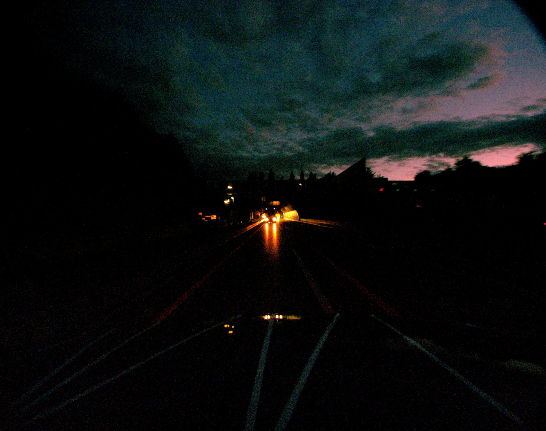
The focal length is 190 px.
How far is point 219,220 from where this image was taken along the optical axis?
27005mm

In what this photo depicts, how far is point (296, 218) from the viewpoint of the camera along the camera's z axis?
5202cm

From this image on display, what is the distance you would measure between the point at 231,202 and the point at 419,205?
36895 millimetres

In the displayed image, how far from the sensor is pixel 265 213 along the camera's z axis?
45.3 meters

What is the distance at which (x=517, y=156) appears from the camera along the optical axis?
36170 mm

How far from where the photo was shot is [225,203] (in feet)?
156

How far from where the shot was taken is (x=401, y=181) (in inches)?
1575

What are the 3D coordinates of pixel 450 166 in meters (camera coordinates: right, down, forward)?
(44.81, -12.96, 48.60)

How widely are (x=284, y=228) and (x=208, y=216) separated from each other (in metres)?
9.09

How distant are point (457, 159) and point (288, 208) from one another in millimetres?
46451

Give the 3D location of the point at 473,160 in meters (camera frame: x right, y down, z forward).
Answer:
(48.42, -13.97, 46.46)

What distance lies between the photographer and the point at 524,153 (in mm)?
38806

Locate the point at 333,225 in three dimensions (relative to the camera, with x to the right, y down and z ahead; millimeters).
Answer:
(6248, 790, 20118)

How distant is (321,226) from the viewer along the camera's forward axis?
24.8 m

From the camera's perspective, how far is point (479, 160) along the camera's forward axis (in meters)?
46.9
